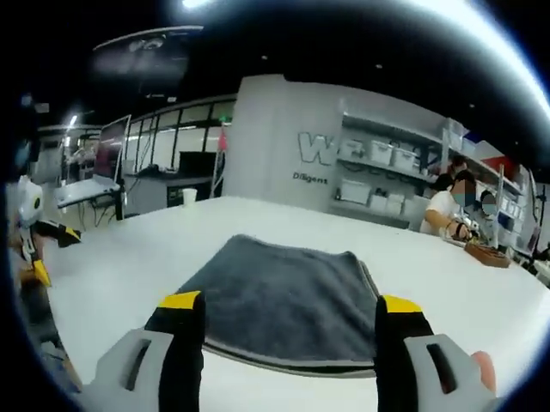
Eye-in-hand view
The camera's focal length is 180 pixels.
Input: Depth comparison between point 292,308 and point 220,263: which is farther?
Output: Point 220,263.
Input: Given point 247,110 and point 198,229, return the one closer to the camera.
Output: Point 198,229.
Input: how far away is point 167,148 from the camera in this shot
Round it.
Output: Approx. 12 feet.
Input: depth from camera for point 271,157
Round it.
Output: Approx. 9 feet.
